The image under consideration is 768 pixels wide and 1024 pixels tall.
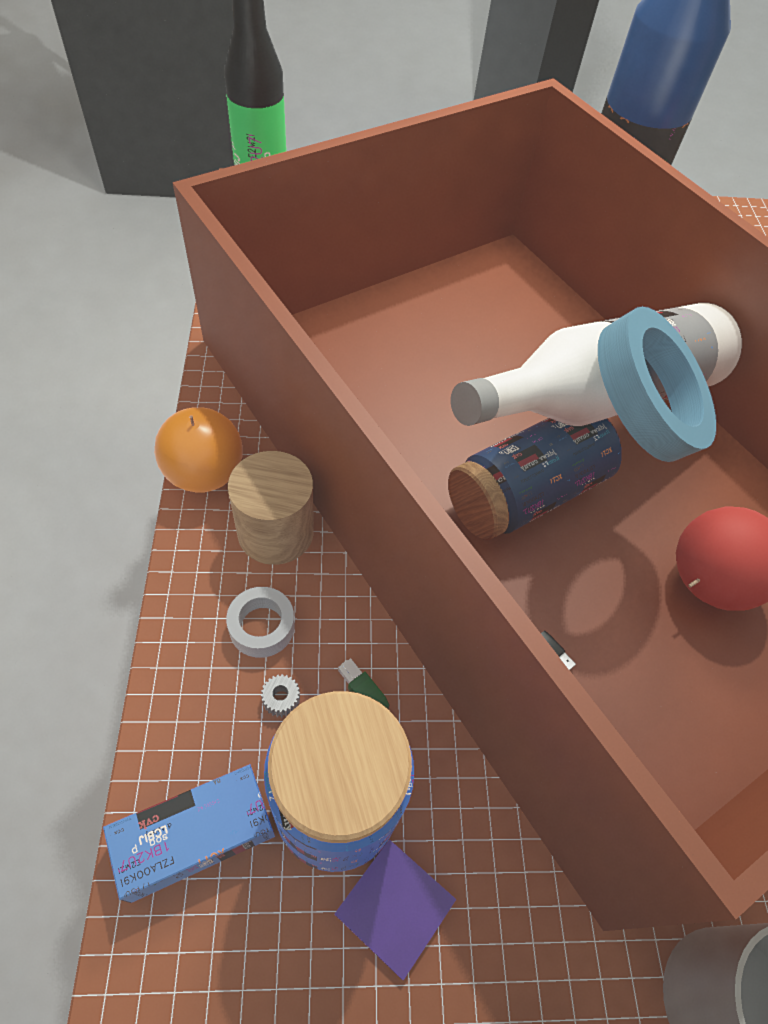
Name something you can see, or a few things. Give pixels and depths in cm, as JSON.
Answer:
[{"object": "bottle", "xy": [576, 375], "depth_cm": 50.2}, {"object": "box", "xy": [186, 834], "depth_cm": 43.0}]

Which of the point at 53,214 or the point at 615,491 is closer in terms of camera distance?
the point at 615,491

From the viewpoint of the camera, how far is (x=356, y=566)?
0.573 meters

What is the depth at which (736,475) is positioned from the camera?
65.2cm

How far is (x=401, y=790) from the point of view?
36.2cm

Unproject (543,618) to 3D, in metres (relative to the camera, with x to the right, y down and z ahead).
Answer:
(0.128, 0.085, 0.558)

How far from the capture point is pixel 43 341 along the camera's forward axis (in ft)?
4.933

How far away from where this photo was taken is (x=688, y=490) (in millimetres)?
638

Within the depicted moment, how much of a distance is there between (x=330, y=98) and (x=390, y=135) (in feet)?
5.806

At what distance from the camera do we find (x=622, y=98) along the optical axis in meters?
0.681

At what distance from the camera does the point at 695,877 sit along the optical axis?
31.7cm

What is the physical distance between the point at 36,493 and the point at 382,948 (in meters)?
1.127

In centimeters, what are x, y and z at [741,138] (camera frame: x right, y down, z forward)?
(111.6, -116.6, 217.5)

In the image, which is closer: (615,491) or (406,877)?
(406,877)

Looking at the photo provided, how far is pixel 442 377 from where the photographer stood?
691 mm

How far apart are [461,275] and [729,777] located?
55.6 cm

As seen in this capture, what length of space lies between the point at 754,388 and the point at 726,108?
2175mm

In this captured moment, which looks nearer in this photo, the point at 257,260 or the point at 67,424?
the point at 257,260
